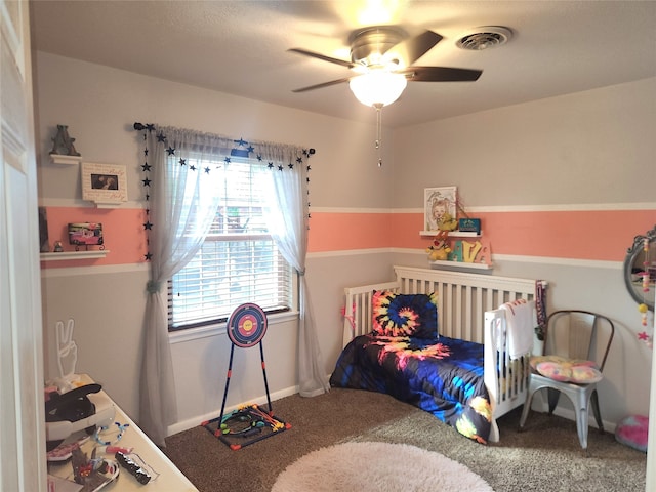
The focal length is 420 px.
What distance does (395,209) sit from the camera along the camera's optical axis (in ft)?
14.3

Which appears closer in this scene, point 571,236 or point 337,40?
point 337,40

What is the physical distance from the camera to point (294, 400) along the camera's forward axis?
136 inches

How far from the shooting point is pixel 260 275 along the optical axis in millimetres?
3426

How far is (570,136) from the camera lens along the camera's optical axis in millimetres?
3115

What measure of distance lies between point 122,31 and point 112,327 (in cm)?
169

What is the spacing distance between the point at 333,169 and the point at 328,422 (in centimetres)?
211

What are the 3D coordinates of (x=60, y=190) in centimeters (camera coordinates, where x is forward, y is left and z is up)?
(238, 151, 32)

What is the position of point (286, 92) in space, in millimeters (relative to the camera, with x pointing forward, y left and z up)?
(3031, 298, 1101)

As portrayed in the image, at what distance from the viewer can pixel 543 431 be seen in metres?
2.97

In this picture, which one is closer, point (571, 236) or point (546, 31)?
point (546, 31)

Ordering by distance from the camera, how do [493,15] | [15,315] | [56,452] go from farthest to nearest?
[493,15] > [56,452] > [15,315]

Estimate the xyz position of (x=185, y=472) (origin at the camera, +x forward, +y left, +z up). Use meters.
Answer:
(2.50, 0.85, -1.34)

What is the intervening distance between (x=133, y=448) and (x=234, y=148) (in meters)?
2.13

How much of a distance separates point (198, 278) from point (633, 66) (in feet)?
10.2

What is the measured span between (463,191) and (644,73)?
1492 mm

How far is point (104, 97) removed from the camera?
8.30 ft

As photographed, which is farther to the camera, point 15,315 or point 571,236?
point 571,236

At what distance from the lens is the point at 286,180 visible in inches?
134

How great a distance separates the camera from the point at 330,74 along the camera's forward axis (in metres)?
2.62

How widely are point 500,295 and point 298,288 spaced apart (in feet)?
5.51

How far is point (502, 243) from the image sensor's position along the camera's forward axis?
353cm

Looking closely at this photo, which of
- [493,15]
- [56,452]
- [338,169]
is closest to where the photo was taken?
[56,452]
